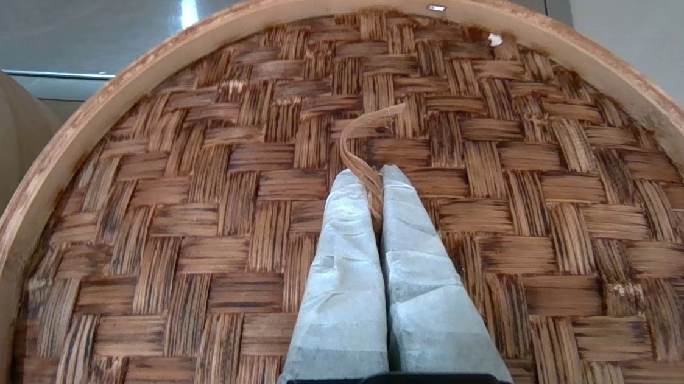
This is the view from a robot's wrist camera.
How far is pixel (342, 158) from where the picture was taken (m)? 0.175 m
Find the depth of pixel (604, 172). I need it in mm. 169 mm
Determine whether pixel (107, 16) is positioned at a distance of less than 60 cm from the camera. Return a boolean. True
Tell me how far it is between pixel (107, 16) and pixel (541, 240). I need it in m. 0.442 m
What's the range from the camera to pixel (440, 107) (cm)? 18.7 cm
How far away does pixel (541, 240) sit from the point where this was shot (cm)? 15.6 cm
